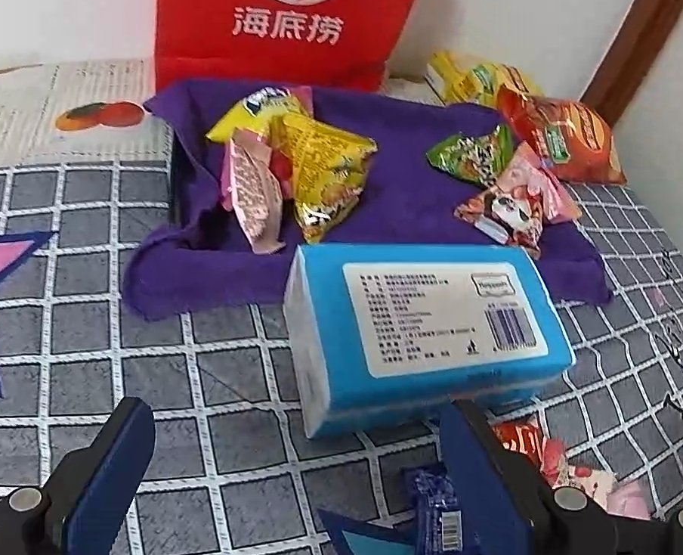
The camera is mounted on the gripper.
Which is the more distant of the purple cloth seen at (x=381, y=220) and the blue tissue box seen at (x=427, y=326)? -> The purple cloth.
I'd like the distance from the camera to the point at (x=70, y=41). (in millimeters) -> 389 mm.
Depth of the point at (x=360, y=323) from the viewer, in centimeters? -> 22.1 cm.
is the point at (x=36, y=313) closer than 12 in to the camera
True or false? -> True.
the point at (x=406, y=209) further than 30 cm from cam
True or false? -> True.
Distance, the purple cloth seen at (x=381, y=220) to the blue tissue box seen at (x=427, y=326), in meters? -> 0.141 m.
